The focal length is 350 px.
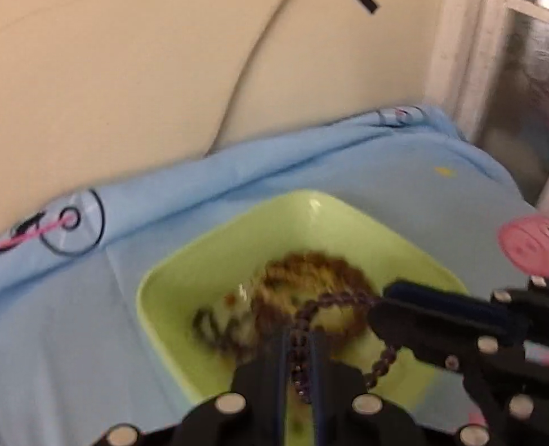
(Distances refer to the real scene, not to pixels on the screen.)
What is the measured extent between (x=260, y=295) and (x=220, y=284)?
32 mm

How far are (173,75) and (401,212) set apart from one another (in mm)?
261

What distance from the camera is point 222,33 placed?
0.298m

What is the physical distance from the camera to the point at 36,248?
10.34 inches

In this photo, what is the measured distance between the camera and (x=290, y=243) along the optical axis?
11.09 inches

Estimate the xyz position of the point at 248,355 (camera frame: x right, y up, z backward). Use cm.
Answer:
(-1.8, -8.8, -22.1)

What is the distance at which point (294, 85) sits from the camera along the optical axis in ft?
1.247

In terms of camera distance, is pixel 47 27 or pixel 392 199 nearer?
pixel 47 27

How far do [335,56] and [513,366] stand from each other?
1.287 ft

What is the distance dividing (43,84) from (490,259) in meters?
0.435

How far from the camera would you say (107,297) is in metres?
0.263

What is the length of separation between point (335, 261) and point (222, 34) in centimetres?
23.6

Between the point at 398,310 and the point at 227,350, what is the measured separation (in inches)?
5.68

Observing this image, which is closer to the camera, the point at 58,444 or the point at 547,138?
the point at 58,444

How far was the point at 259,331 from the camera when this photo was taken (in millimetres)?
232

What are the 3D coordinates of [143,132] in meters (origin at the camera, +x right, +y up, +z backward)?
(-0.127, 0.089, -0.313)

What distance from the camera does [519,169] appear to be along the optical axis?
475 mm

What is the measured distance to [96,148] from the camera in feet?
0.960

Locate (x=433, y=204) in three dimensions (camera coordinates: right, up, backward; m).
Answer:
(0.170, 0.023, -0.345)

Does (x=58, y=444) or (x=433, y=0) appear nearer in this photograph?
(x=58, y=444)

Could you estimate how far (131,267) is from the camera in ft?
0.940

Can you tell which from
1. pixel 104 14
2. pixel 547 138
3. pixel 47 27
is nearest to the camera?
pixel 47 27

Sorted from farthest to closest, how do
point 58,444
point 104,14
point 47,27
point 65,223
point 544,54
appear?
point 544,54 > point 65,223 > point 104,14 > point 47,27 > point 58,444
